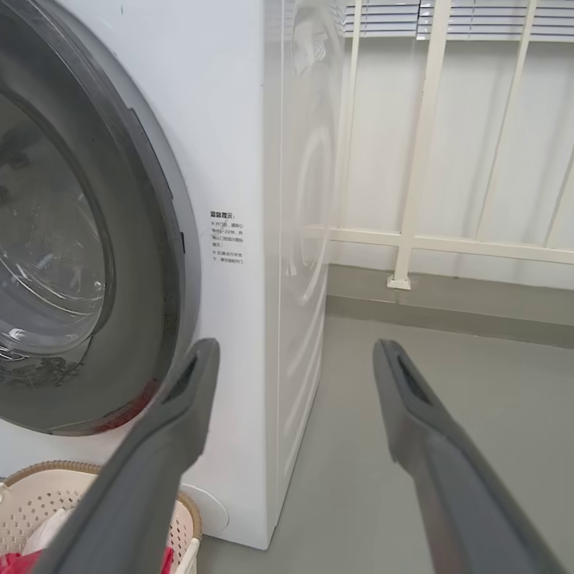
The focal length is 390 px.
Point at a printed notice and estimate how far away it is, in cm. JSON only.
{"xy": [226, 226], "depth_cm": 33.9}
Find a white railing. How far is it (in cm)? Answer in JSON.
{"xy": [406, 240], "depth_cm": 112.2}
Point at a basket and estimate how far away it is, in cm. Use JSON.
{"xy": [45, 489], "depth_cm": 52.9}
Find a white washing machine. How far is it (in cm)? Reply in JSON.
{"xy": [66, 150], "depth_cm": 31.6}
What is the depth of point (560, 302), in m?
1.150
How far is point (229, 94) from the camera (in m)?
0.294
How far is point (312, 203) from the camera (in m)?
0.518
